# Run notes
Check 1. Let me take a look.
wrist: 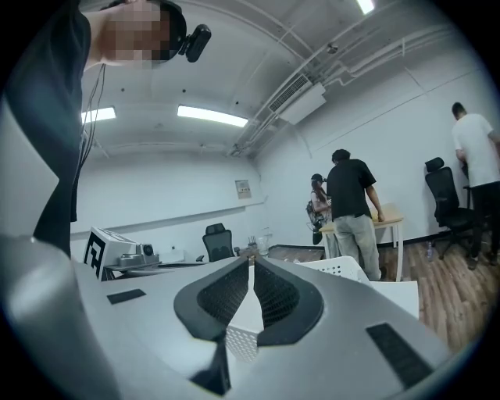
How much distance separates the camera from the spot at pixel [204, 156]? 299 cm
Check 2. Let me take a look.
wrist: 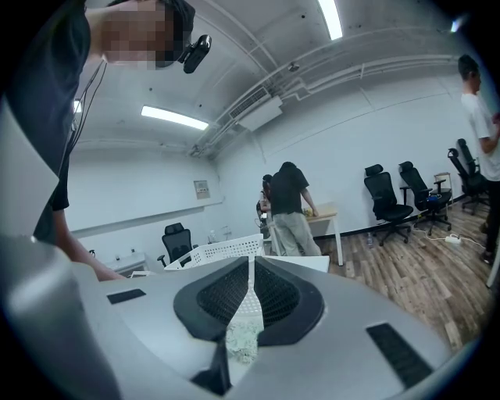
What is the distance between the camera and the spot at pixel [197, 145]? 265 cm
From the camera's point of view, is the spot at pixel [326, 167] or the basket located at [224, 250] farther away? The spot at pixel [326, 167]
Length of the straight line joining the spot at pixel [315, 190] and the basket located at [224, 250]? 225 cm
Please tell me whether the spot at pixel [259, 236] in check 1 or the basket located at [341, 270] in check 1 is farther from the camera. The spot at pixel [259, 236] in check 1
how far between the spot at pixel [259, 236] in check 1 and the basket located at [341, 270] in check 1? 320 cm
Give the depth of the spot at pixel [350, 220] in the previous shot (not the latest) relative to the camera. 84 cm
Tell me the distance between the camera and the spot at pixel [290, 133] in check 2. 236 cm
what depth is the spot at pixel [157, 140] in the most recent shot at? 215 cm
